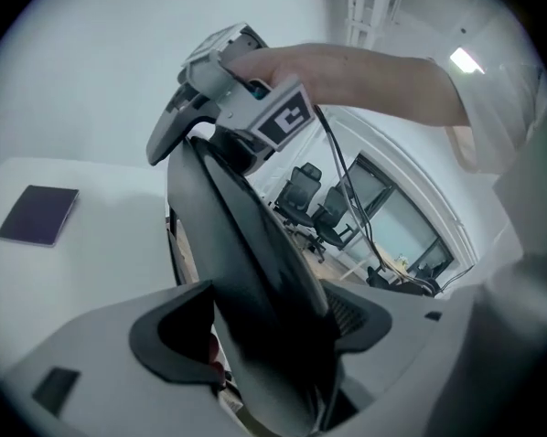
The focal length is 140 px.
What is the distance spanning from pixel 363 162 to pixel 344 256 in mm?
1893

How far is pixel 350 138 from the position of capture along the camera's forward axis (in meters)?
1.976

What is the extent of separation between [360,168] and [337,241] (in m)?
1.545

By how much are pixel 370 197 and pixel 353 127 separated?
136.8cm

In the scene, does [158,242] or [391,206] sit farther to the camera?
[391,206]

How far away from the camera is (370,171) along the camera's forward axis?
7.346 feet

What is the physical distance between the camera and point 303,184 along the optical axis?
208.8cm

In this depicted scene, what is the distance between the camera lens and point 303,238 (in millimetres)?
2399

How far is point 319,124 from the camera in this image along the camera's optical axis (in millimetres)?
1918

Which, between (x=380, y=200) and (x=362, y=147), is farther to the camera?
(x=380, y=200)

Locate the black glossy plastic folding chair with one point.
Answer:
[248, 285]

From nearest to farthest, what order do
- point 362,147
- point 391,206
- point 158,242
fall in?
point 158,242
point 362,147
point 391,206

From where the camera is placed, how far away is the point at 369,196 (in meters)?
2.434

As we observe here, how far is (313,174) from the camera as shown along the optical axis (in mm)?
2087

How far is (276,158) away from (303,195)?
0.941 metres

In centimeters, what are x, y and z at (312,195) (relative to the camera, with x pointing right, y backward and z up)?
(61.1, -211.1, 36.6)

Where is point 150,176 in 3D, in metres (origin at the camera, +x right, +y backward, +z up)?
(-0.356, -0.306, 0.121)

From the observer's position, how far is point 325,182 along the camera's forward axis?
2321 millimetres
